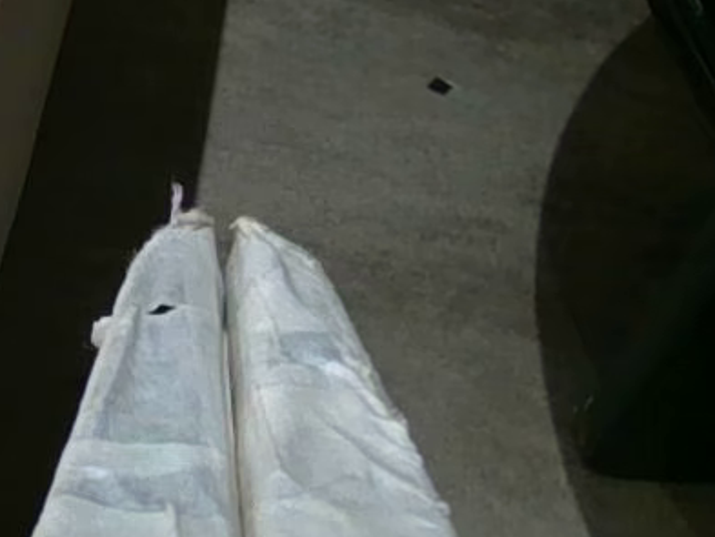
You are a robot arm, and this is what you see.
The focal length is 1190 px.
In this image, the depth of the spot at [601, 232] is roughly 101cm.
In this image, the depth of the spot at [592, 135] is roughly 108cm.
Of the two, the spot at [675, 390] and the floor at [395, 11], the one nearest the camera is the spot at [675, 390].
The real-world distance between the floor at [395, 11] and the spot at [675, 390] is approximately 48cm.
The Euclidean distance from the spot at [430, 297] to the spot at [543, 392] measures 11cm.
